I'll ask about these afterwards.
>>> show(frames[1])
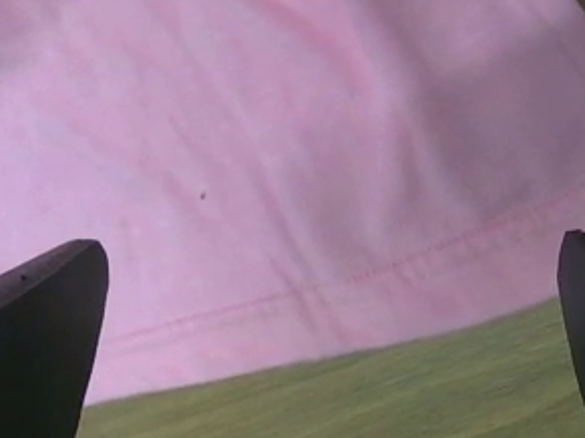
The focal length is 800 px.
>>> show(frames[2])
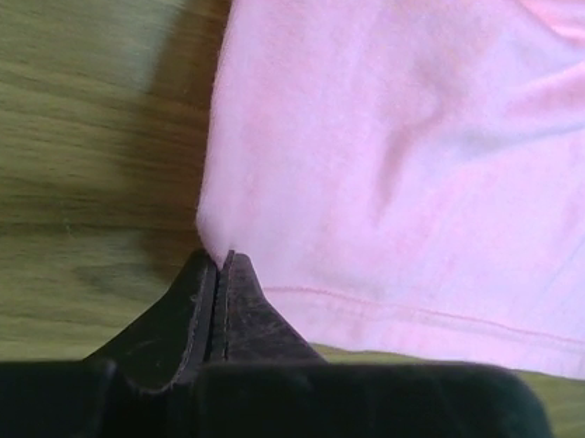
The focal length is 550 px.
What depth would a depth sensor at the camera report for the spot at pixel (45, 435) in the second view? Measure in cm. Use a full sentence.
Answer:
Measured from the camera, the spot at pixel (45, 435) in the second view is 3.0 cm away.
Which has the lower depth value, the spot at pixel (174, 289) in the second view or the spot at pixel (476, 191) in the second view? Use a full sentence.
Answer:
Out of the spot at pixel (174, 289) in the second view and the spot at pixel (476, 191) in the second view, closest to the camera is the spot at pixel (174, 289) in the second view.
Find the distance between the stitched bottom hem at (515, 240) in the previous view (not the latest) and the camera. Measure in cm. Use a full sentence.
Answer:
From the lens, the stitched bottom hem at (515, 240) in the previous view (not the latest) is about 20.5 cm away.
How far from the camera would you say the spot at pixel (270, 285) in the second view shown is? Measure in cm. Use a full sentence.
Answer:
The scene depth at the spot at pixel (270, 285) in the second view shown is 18.8 cm.
